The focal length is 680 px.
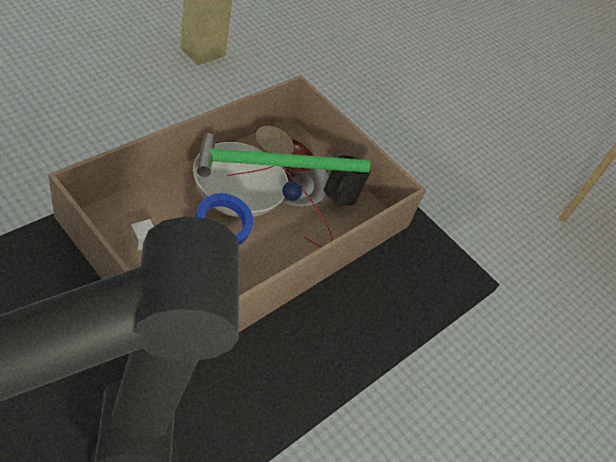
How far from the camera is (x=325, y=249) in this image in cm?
123.6

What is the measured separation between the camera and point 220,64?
2.634 m

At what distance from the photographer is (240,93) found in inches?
100.62

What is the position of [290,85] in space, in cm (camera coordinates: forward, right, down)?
(151.9, -4.0, -32.4)

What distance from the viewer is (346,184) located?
4.597 feet

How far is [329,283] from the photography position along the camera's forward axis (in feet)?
4.393

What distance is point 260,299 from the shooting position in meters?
1.191

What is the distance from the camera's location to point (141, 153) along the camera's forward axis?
133.8 centimetres

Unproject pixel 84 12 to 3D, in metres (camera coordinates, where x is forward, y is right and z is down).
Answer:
(2.667, -0.868, -0.850)

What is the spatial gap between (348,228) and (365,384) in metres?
0.353

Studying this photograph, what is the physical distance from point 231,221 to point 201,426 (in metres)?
0.434

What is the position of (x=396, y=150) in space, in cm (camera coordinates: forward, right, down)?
(252.9, 32.9, -29.8)

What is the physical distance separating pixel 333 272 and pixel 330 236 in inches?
2.88

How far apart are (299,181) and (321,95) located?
19.6cm

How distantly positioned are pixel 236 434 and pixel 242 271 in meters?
0.322

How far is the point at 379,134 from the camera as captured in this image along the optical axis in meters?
2.566

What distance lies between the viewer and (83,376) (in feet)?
3.695

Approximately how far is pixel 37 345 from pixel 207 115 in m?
0.852
